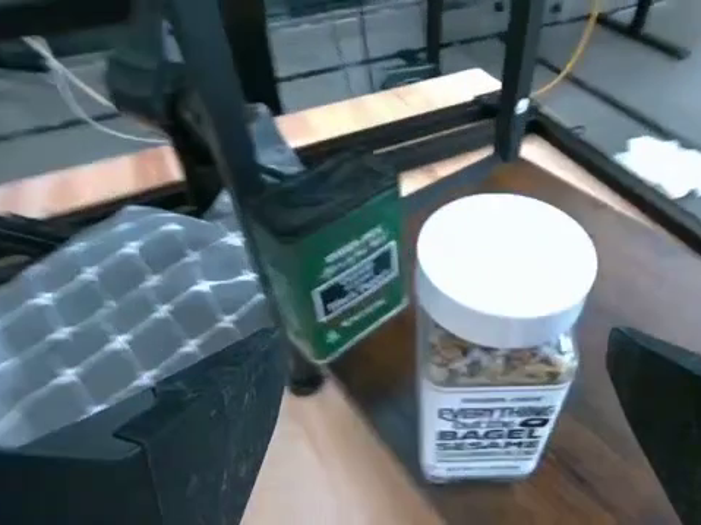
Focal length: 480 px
**Question:** Not the length, the width: how wide is the white-capped jar? Use cm.
**Answer:** I'd estimate 4.3 cm.

**Question:** How far does the white-capped jar at (x=504, y=337) sit from the green tin at (x=346, y=263)? Use cm.
**Answer:** roughly 9.7 cm

**Question:** At what distance from the camera does the white-capped jar appear? Use cm.
**Answer:** It's roughly 11.1 cm from the lens.

